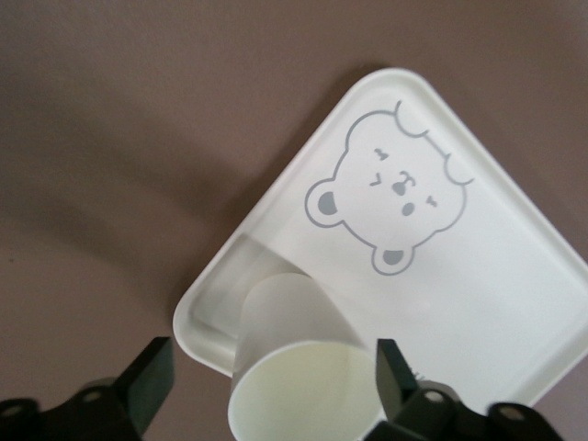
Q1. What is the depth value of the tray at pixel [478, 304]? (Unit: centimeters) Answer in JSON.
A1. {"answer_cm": 27.6}

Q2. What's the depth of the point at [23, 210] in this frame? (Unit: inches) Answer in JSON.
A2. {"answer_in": 7.7}

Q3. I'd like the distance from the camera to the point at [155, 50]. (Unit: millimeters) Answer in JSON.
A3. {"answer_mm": 183}

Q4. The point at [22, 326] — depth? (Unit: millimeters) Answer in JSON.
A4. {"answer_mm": 215}

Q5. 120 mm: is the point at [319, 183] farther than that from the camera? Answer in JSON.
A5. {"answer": true}

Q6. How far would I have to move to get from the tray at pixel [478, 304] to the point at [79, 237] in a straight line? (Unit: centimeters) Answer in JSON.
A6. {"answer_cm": 28.2}

